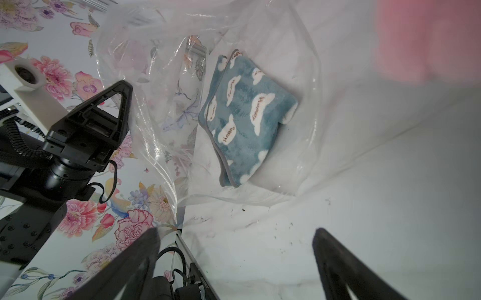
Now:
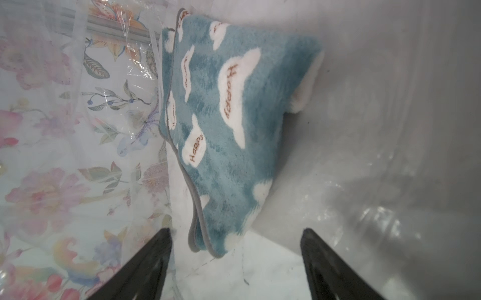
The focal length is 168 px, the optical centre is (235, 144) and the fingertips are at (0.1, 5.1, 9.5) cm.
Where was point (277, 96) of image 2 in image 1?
[277, 115]
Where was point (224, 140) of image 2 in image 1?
[249, 131]
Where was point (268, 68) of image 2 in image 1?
[275, 104]
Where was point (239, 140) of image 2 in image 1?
[256, 131]
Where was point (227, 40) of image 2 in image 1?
[261, 83]
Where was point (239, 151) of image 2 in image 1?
[255, 137]
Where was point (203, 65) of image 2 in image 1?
[245, 90]
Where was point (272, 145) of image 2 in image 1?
[271, 134]
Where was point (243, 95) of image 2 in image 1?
[263, 111]
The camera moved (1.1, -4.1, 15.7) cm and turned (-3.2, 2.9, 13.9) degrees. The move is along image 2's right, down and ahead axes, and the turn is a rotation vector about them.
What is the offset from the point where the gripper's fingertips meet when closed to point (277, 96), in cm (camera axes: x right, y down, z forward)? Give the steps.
Match in image 1: (277, 115)
Lens distortion: small
Without the rotation = (277, 115) rotated by (3.2, -2.9, -13.9) degrees = (259, 97)
Shift in x = 259 - 277 = -18 px
Pixels from centre = 259 - 235 = 24 px
Depth = (focal length * move right - pixels from centre * move ahead) / shift = (168 * 1.1 - 24 * 15.7) / (-18) = (184.8 - 376.8) / (-18) = -192 / (-18) = 10.7 cm
Right of the camera: about 2.7 cm
Down from the camera: about -2.8 cm
Offset = (right, down, depth) - fingertips = (2.7, -2.8, 10.7) - (0.1, 5.1, 9.5) = (2.6, -7.9, 1.2) cm
If I closed now, would that point be between the fingertips? no
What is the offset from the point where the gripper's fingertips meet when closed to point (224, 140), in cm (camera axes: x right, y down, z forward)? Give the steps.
Match in image 1: (249, 131)
Lens distortion: small, but non-square pixels can throw off triangulation
Depth: about 15.6 cm
Right of the camera = (x - centre x) * depth / focal length = (224 - 235) * 15.6 / 168 = -1.0 cm
Down from the camera = (y - centre y) * depth / focal length = (140 - 144) * 15.6 / 168 = -0.4 cm
Offset = (right, down, depth) - fingertips = (-1.0, -0.4, 15.6) - (0.1, 5.1, 9.5) = (-1.1, -5.5, 6.1) cm
If I closed now, would that point be between the fingertips? no
